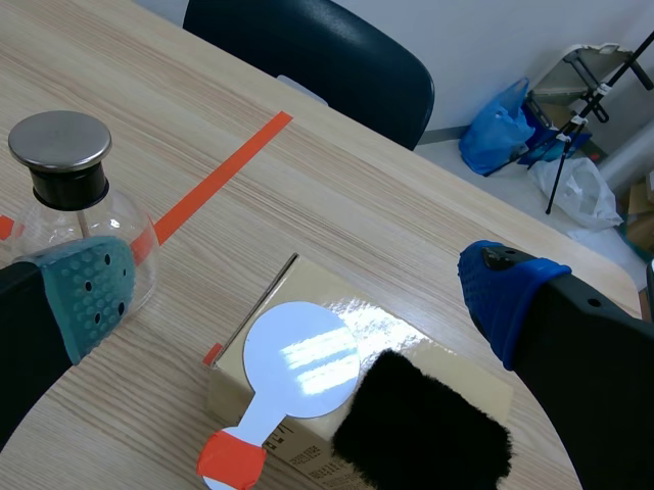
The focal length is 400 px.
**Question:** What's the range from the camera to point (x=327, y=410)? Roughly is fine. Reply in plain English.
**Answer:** That's 23 cm.

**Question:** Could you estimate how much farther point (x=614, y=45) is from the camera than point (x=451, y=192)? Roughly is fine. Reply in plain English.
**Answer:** Estimated 122 cm.

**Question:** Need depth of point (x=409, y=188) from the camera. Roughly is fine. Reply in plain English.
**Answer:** Close to 53 cm.

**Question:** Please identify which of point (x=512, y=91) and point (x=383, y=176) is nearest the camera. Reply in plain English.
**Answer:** Point (x=383, y=176) is closest.

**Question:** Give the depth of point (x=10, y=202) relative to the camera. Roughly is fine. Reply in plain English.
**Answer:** Around 36 cm.

